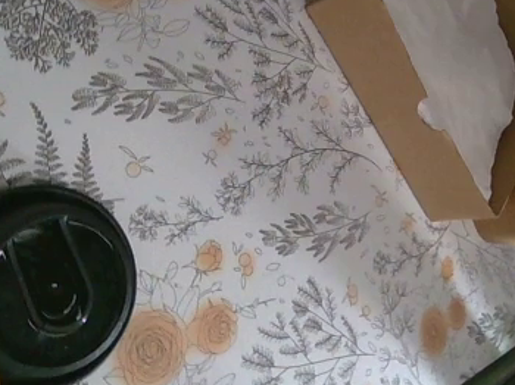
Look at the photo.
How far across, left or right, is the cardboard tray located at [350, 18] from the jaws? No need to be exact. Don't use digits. right by five centimetres
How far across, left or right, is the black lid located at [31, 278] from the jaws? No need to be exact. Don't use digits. left by ten centimetres
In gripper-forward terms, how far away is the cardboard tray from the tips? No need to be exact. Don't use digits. thirty-two centimetres
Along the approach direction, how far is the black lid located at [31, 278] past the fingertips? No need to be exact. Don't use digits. twelve centimetres
